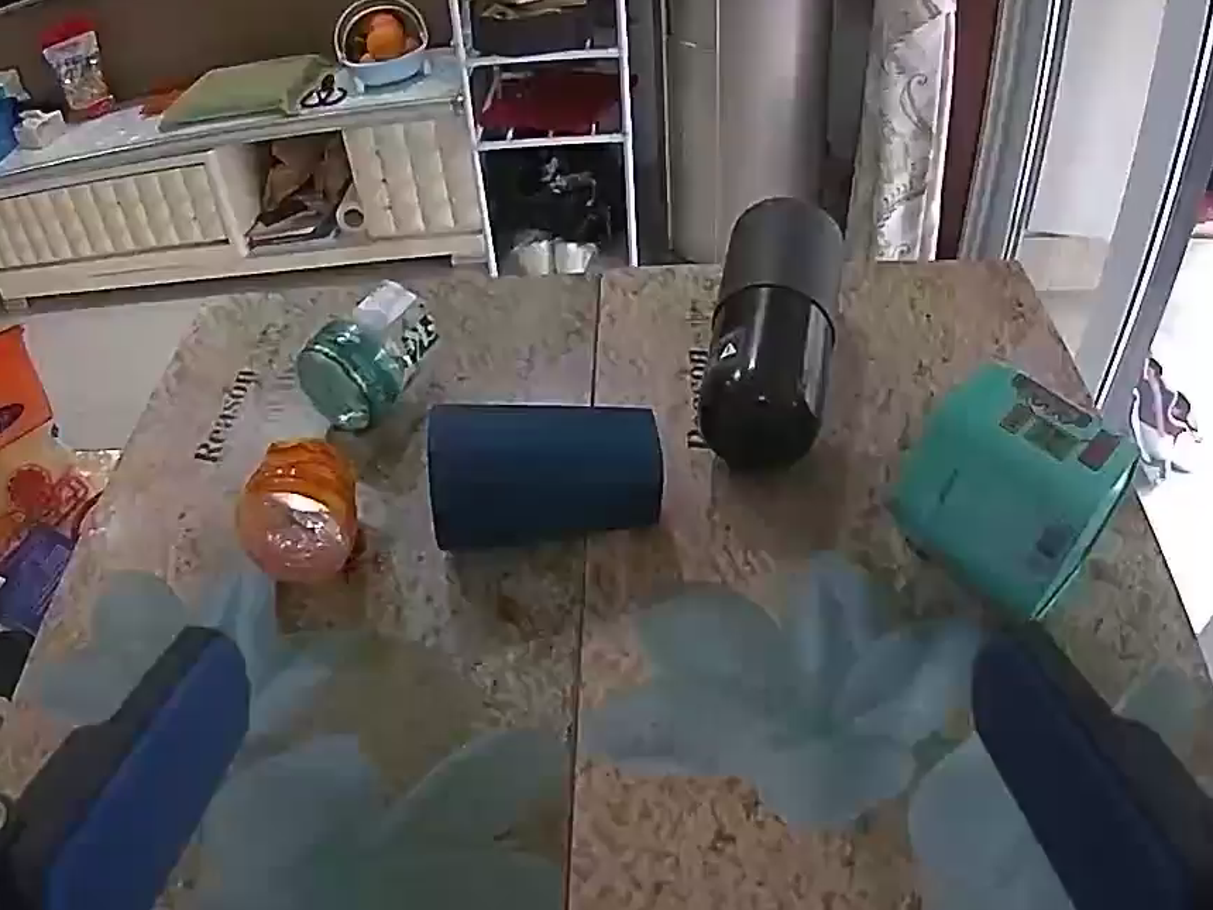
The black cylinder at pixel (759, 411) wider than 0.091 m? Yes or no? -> No
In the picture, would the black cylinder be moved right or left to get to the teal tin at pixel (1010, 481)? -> Right
